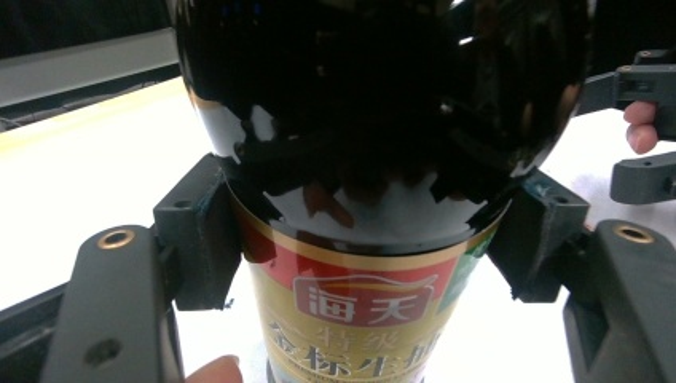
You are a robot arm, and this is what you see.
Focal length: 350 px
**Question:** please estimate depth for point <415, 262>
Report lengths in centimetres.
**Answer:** around 7.4 cm

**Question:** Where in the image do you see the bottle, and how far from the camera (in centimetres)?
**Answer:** <375, 144>, 5.6 cm

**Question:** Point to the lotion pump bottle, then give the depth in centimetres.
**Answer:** I can't find the lotion pump bottle in this picture.

